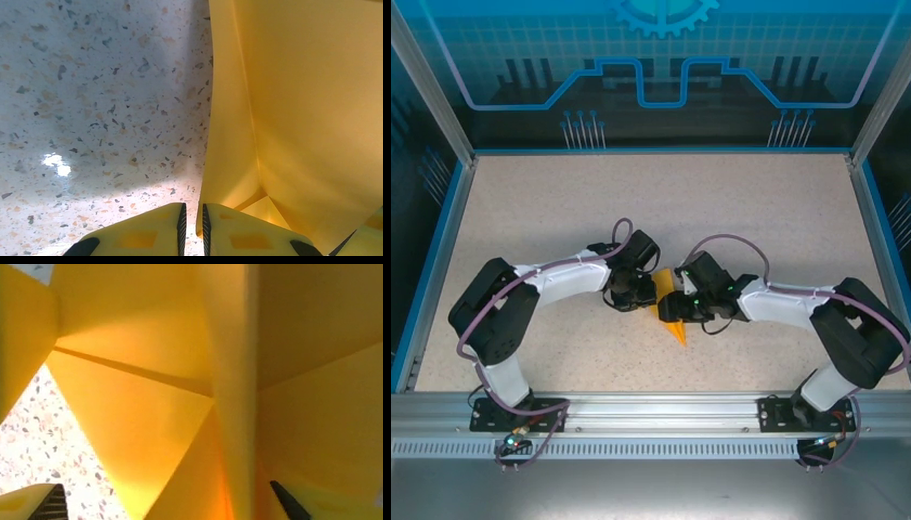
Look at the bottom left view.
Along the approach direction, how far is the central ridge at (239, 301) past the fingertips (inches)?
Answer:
1.0 in
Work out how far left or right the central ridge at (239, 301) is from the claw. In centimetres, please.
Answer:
Right by 1.7 cm
